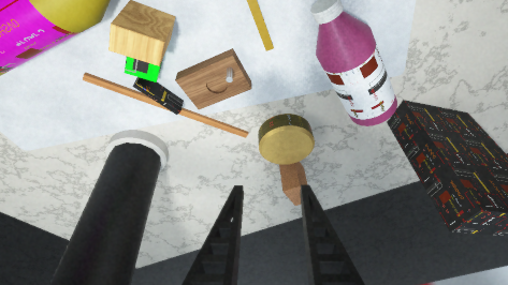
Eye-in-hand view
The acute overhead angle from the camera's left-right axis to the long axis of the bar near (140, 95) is 29°.
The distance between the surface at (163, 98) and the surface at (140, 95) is 4.0 centimeters.
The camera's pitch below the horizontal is 44°.
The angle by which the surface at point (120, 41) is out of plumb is 90°.
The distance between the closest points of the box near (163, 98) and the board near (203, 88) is 1.8 centimeters.
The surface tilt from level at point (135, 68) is 0°.
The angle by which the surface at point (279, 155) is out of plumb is 90°.
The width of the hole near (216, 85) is 2.7 centimeters.
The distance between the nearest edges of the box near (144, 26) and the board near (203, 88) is 4.2 centimeters.
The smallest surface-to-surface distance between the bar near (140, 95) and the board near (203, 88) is 2.1 centimeters.
